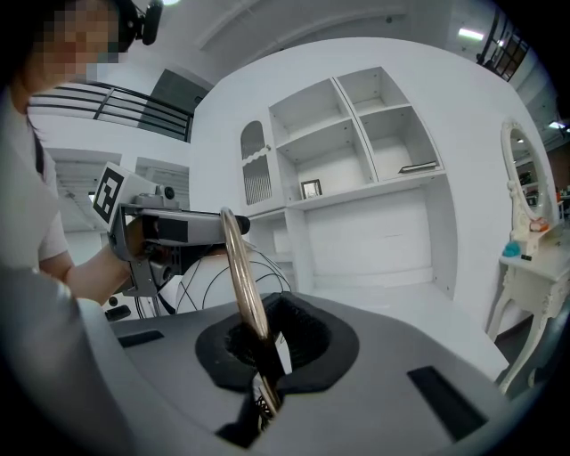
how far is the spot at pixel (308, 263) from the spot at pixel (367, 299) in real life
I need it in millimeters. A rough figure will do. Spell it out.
Three hundred seventy-two millimetres.

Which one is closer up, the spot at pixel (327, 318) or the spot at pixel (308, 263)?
The spot at pixel (327, 318).

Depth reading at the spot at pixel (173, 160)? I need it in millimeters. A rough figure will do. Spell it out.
One thousand five hundred eighty-four millimetres.

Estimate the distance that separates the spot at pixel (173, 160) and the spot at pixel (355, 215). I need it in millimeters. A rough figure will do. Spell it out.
Two thousand four hundred seventy millimetres.

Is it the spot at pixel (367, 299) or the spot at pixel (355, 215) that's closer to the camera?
The spot at pixel (367, 299).

